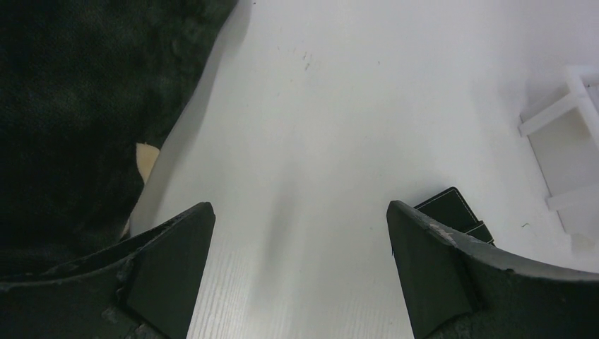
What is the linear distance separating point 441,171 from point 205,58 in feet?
0.941

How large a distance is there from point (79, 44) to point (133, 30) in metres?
0.049

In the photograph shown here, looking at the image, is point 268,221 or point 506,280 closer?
point 506,280

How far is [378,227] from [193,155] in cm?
20.3

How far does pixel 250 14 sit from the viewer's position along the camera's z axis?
1.266ft

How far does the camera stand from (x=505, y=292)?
63 mm

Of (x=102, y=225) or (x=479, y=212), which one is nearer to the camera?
(x=102, y=225)

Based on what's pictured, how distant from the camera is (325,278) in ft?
0.938

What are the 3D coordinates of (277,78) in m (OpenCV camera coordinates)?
(-0.031, -0.107, 0.355)

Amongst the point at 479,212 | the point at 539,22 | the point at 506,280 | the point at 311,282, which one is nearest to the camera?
the point at 506,280

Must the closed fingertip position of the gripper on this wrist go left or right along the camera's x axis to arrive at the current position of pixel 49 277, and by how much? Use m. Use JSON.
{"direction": "left", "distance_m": 0.052}

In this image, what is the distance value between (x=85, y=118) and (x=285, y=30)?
0.836ft

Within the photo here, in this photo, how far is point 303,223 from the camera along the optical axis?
0.301 m

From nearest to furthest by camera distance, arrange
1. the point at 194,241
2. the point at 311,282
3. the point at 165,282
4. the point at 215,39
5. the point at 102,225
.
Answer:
the point at 165,282
the point at 194,241
the point at 102,225
the point at 311,282
the point at 215,39

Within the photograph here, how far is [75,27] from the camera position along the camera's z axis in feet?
0.645

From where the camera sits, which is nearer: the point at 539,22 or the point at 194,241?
the point at 194,241

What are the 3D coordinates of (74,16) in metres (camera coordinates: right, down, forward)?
(-0.149, -0.099, 0.195)

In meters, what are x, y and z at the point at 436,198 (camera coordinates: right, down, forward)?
(0.131, 0.028, 0.302)

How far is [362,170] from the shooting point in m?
0.325

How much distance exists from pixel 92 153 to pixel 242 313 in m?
0.178

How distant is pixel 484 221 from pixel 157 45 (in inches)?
14.12

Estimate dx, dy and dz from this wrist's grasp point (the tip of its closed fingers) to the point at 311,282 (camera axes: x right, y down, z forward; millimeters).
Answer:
(8, 86, 134)

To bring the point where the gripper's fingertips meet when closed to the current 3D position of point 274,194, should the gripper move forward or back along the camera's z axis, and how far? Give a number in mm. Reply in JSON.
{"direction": "forward", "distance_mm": 159}

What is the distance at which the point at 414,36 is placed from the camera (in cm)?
39.6

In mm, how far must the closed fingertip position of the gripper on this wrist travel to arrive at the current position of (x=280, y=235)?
154

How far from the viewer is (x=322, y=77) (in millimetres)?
362

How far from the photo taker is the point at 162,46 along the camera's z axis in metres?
0.269
